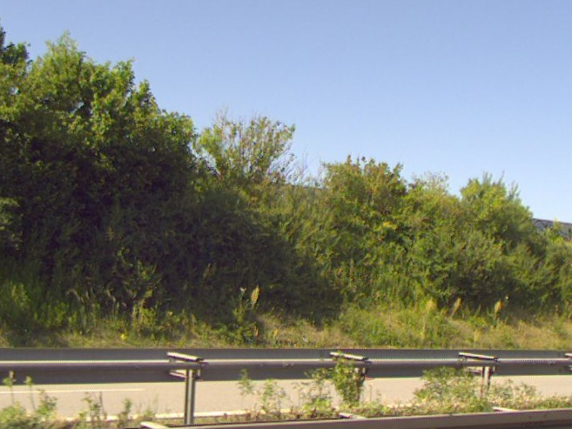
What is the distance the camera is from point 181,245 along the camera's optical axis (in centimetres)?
2813

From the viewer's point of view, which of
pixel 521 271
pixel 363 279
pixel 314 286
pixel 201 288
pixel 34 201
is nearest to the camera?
pixel 34 201

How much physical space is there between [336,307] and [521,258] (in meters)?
12.1

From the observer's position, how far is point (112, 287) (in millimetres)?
24686

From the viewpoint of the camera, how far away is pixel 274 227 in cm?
2986

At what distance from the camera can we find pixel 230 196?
1171 inches

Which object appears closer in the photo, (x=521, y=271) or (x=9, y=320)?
(x=9, y=320)

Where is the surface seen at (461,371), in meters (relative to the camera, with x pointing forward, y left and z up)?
(9.73, -1.93, -1.68)

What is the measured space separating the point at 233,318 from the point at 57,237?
5893mm

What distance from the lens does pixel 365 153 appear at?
3773cm

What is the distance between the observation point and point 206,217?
29.1 meters

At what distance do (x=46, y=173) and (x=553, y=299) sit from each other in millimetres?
25509

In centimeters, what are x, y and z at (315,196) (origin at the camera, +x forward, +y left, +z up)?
(3538, -112, 68)

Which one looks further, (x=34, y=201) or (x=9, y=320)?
(x=34, y=201)

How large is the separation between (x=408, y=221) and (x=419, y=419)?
28.0 m

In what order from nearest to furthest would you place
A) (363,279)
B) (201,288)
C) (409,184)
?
(201,288) → (363,279) → (409,184)

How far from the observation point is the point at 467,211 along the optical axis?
40.0 meters

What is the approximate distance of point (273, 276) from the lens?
29.7 meters

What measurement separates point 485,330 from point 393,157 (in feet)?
26.2

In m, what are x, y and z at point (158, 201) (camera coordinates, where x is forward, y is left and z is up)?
(26.94, 4.04, 0.40)

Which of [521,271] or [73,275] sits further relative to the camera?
[521,271]

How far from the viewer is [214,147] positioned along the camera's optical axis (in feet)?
98.8

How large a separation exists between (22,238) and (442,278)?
1762 cm
